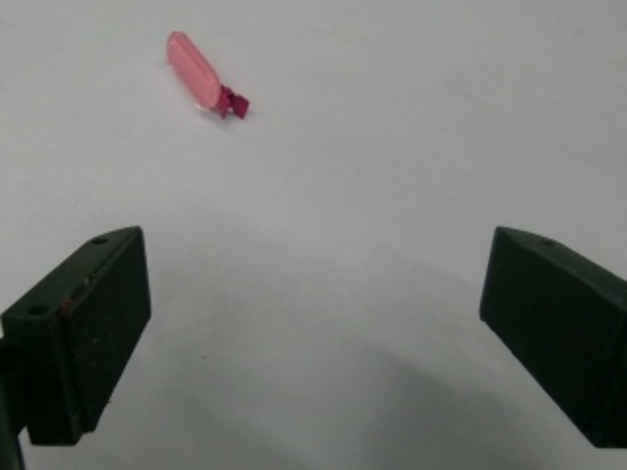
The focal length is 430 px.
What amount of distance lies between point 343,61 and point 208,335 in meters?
0.149

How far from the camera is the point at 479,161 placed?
174 mm

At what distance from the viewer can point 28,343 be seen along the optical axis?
0.191 ft

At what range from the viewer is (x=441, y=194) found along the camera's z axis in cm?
16.0

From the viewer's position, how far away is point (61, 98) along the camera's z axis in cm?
16.3

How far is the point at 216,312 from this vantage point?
0.392 feet

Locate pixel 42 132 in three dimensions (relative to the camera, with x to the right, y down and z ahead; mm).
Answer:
(-102, -39, 151)

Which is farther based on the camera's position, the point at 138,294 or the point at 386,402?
the point at 386,402

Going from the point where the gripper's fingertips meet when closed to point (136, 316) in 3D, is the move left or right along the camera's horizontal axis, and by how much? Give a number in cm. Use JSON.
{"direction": "left", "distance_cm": 3.6}

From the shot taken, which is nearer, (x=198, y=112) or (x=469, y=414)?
(x=469, y=414)

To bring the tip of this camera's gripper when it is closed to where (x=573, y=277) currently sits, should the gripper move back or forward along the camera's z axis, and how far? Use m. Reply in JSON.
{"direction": "back", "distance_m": 0.038}

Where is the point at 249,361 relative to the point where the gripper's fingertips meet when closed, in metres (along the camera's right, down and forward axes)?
(-0.017, 0.027, 0.000)

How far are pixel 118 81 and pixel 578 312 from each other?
0.179m

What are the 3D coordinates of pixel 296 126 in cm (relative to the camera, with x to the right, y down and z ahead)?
(-0.7, -4.4, 17.2)

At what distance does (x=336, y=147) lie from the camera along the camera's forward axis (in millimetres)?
168

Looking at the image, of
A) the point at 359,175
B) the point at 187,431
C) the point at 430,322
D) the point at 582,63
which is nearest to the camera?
the point at 187,431

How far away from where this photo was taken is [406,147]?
173mm

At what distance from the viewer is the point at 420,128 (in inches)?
7.15

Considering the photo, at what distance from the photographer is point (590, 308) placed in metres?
0.072

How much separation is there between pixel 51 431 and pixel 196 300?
61mm

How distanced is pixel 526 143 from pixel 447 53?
6.8cm

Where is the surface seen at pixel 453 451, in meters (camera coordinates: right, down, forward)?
(0.034, 0.053, 0.107)

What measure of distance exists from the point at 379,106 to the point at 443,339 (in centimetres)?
10.6

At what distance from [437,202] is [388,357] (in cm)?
6.4

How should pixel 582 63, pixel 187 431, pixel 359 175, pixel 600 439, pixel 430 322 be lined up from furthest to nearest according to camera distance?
pixel 582 63, pixel 359 175, pixel 430 322, pixel 187 431, pixel 600 439

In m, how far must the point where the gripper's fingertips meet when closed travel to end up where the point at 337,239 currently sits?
0.030

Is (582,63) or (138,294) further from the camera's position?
(582,63)
